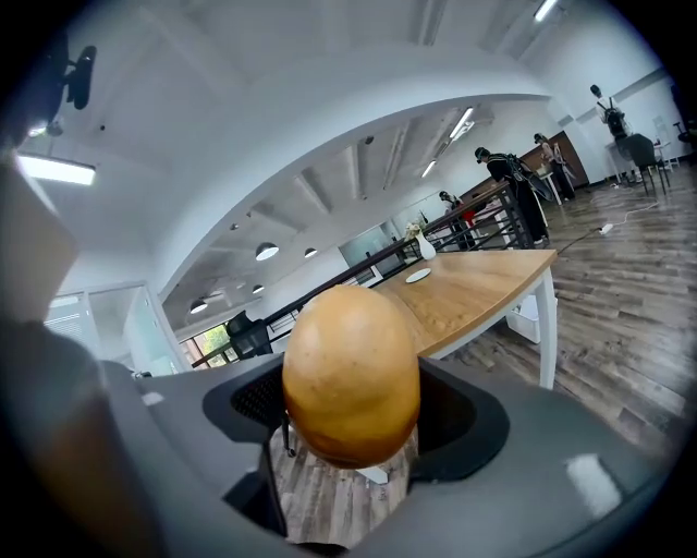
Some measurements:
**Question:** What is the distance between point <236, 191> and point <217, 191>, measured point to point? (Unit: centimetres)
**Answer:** 29 cm.

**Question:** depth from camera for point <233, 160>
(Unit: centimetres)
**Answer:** 136 cm.

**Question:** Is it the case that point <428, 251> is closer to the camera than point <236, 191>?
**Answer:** Yep.

